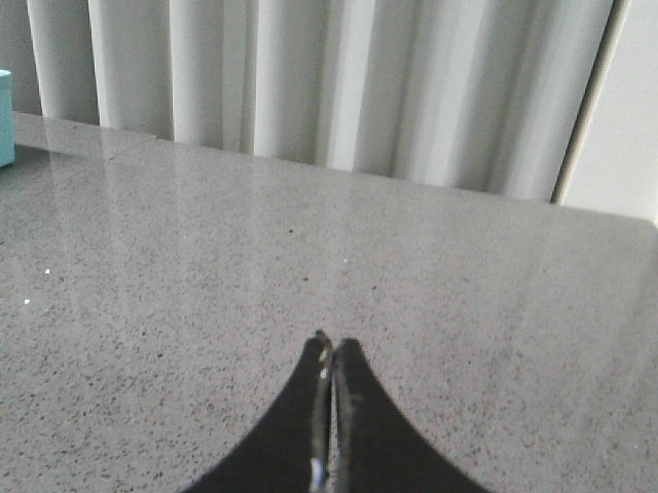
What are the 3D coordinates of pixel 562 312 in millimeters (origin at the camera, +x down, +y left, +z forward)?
(65, -195, 431)

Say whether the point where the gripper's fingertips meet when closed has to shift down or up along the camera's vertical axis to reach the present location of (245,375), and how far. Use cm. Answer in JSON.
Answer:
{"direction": "down", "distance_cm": 5.8}

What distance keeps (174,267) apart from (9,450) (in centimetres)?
19.4

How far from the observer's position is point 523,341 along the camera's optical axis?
38.9 centimetres

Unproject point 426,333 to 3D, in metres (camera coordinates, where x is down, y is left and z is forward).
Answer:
(0.075, -0.071, 0.385)

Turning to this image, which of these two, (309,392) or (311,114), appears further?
(311,114)

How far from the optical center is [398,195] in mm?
639

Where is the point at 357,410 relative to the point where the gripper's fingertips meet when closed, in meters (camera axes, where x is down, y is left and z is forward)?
(-0.003, -0.003, -0.035)

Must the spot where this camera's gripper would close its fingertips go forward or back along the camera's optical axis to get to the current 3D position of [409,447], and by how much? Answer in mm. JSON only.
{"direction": "back", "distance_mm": 45}

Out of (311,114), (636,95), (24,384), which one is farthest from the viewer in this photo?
(311,114)

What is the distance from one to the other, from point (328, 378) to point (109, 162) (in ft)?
2.032

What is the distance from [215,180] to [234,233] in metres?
0.147

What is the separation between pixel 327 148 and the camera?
2.335ft

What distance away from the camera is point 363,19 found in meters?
0.618

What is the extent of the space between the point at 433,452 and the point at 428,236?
18.75 inches

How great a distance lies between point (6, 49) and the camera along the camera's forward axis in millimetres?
778

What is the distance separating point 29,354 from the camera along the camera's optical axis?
1.059ft

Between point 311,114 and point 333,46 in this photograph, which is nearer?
point 333,46

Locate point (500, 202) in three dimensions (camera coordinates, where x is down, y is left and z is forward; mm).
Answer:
(-42, -215, 649)

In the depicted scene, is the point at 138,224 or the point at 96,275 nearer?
the point at 96,275

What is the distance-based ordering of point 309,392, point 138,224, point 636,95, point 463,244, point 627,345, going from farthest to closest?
point 636,95 > point 463,244 > point 138,224 > point 627,345 > point 309,392

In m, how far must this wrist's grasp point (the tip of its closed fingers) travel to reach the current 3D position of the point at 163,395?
0.221

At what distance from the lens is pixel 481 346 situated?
37.8cm

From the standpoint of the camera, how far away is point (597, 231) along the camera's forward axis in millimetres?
597

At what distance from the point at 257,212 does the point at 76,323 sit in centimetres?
23.5

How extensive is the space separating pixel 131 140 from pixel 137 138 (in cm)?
1.4

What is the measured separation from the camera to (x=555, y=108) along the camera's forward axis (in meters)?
0.617
